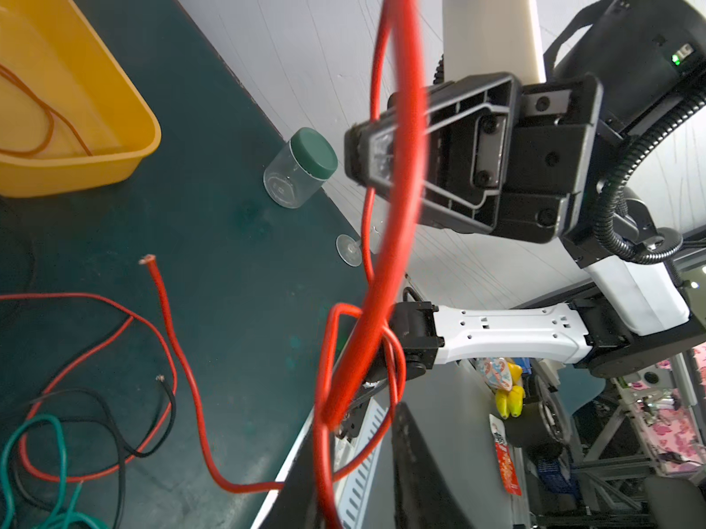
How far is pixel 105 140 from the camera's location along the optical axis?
1.145 ft

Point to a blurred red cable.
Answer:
(403, 137)

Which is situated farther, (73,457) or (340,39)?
(340,39)

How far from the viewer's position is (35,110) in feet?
1.021

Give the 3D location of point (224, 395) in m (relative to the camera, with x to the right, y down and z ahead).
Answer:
(-0.137, 0.130, 0.326)

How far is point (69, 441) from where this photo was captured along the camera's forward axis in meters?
0.236

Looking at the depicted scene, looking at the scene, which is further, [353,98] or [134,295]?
[353,98]

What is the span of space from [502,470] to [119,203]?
2.642 ft

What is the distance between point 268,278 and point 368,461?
10.81 inches

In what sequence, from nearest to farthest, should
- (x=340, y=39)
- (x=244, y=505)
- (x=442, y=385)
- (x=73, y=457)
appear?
(x=73, y=457) → (x=244, y=505) → (x=340, y=39) → (x=442, y=385)

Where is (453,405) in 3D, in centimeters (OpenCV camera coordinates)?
(21.0, 27.4, 62.1)

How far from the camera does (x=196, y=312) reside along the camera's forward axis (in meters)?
0.341

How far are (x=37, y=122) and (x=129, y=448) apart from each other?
1.026 ft

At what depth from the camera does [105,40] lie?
0.411 metres

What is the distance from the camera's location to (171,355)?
308 millimetres

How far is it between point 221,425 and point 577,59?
0.406 m

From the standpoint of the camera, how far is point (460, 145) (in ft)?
0.440

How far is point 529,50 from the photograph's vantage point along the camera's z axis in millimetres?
140
